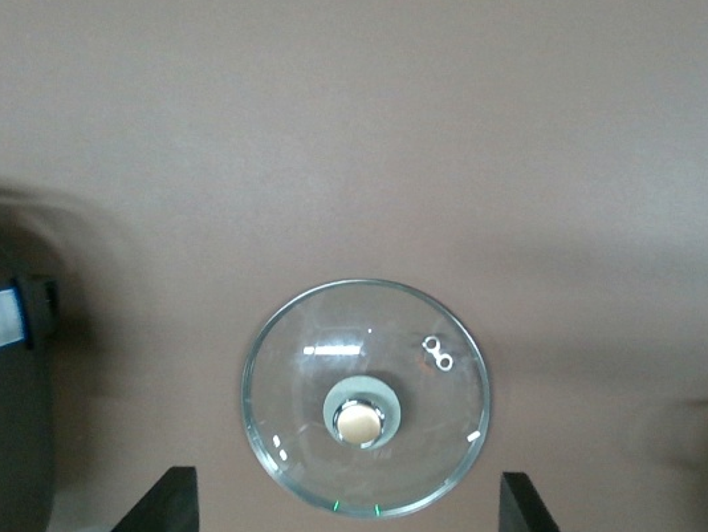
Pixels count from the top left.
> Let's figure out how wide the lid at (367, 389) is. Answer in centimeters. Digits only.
23.9
